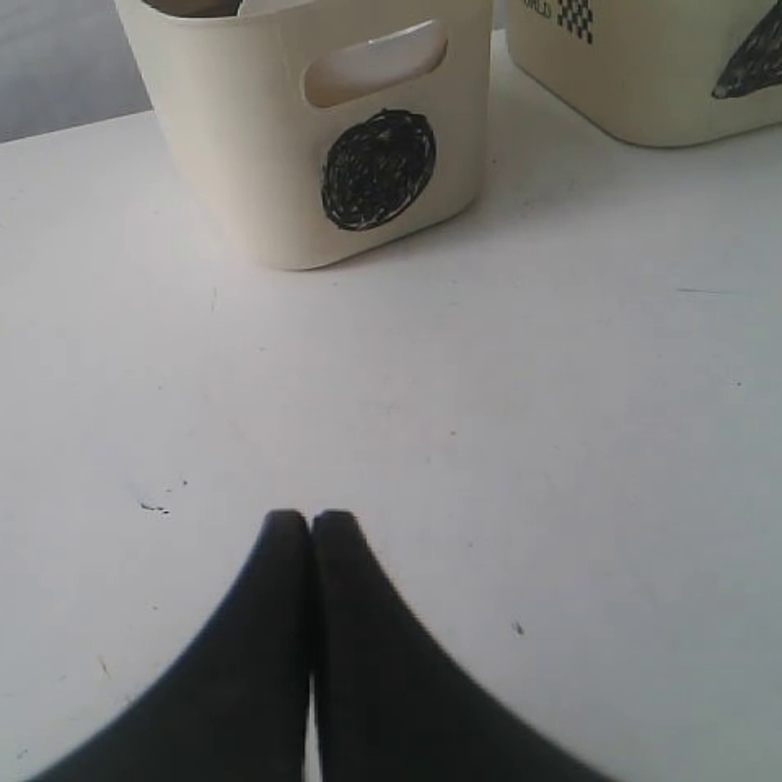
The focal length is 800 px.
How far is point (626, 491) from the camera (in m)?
0.31
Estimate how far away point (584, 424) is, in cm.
34.0
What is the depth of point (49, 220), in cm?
57.8
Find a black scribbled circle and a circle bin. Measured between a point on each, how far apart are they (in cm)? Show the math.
Black scribbled circle: at (378, 166), depth: about 43.0 cm
Circle bin: at (318, 170), depth: about 41.8 cm
Gap across the image: about 3.3 cm
Depth gap = 43.0 - 41.8 = 1.2 cm
Distance = sqrt(gap across the image^2 + depth gap^2) = sqrt(3.3^2 + 1.2^2) = 3.5 cm
